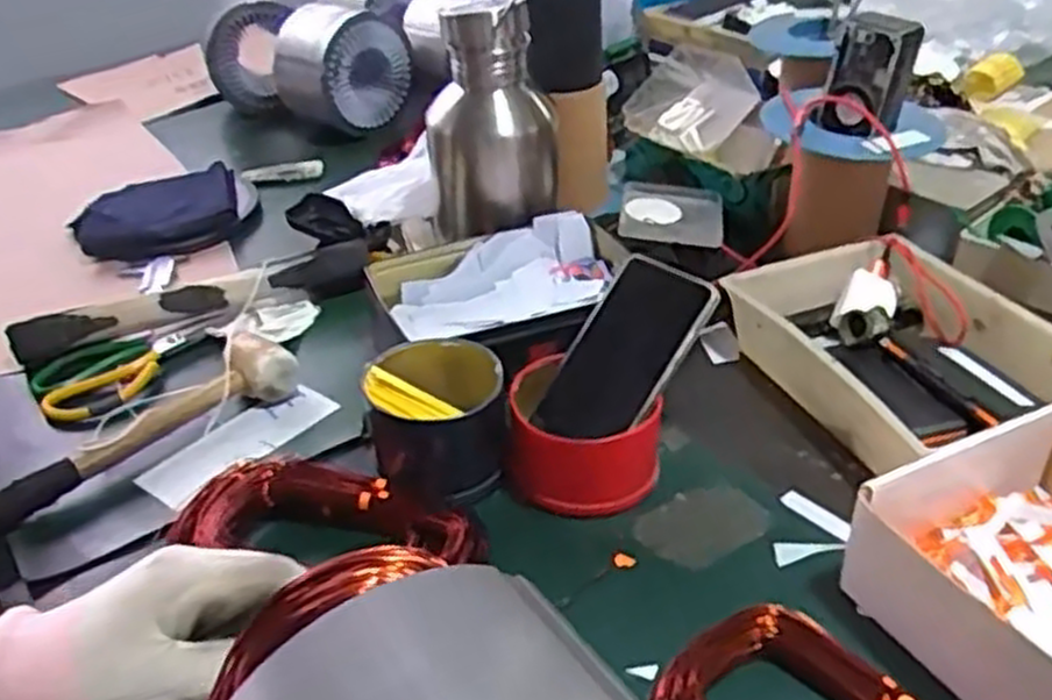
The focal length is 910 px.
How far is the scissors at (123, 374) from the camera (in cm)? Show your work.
Edges: (39, 404), (219, 312)
Physical size parallel to the image plane ≈ 17.6 cm
Size in pixels = √((219 − 39)² + (404 − 312)²) = 202 px
Distance = focal length × physical size ÷ size in pixels = 910 × 17.6 ÷ 202 = 79.3 cm
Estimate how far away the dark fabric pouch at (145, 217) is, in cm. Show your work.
Edges: (75, 241), (237, 197)
Physical size parallel to the image plane ≈ 19.2 cm
Size in pixels = √((237 − 75)² + (241 − 197)²) = 168 px
Distance = focal length × physical size ÷ size in pixels = 910 × 19.2 ÷ 168 = 104.0 cm
